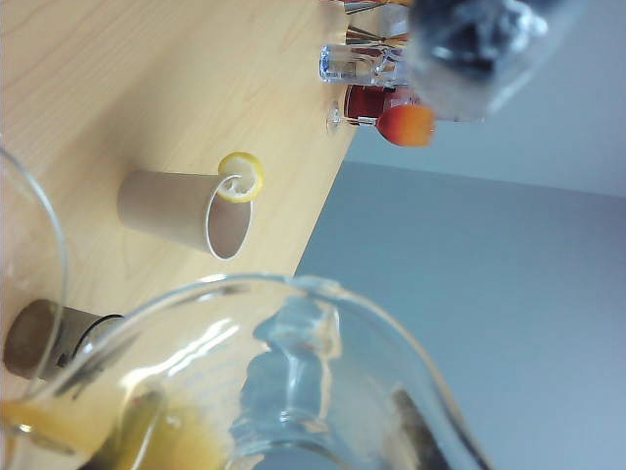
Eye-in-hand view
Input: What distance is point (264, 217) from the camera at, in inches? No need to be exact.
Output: around 27 in
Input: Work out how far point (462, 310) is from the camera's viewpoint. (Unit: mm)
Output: around 1928 mm
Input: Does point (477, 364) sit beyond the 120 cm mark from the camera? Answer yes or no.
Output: yes
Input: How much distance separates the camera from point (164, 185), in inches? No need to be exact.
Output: around 14 in
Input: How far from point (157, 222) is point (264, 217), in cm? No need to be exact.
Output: around 31 cm
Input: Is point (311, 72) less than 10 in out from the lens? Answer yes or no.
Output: no
